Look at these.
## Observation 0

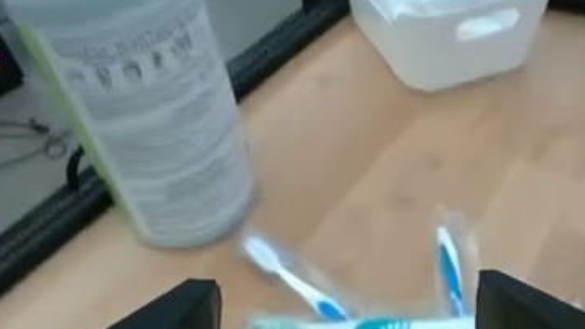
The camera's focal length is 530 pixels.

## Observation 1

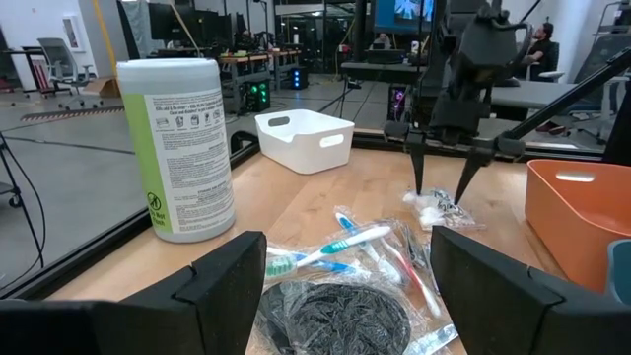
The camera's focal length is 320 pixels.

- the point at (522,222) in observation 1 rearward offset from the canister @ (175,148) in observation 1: 3.7 inches
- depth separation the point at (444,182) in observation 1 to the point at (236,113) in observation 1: 162.0 inches
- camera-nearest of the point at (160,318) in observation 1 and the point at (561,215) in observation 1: the point at (160,318) in observation 1
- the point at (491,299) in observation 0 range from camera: 3.8 inches
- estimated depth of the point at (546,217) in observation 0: 14.3 inches
